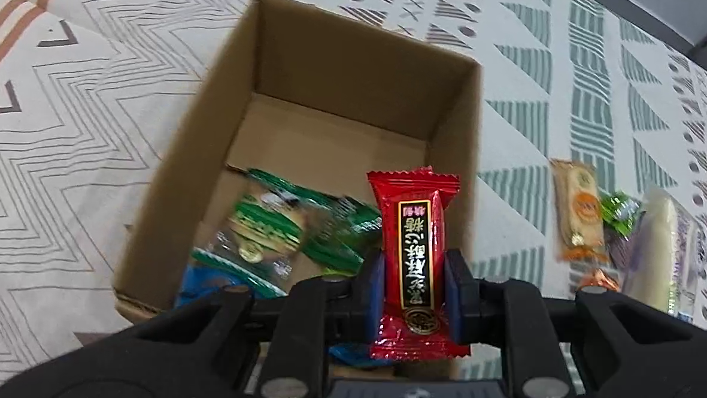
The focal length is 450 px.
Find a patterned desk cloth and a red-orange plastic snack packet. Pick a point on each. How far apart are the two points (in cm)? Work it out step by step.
Patterned desk cloth: pixel (72, 67), depth ≈ 28.6 cm
Red-orange plastic snack packet: pixel (412, 200), depth ≈ 15.0 cm
Difference across the image ≈ 29.7 cm
Depth difference = 28.6 - 15.0 = 13.6 cm
Distance = sqrt(difference across the image^2 + depth difference^2) = sqrt(29.7^2 + 13.6^2) = 32.7 cm
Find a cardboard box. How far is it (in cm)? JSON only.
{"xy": [315, 97], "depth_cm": 32.3}
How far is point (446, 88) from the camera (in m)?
0.298
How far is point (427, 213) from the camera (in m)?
0.147
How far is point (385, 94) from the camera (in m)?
0.312
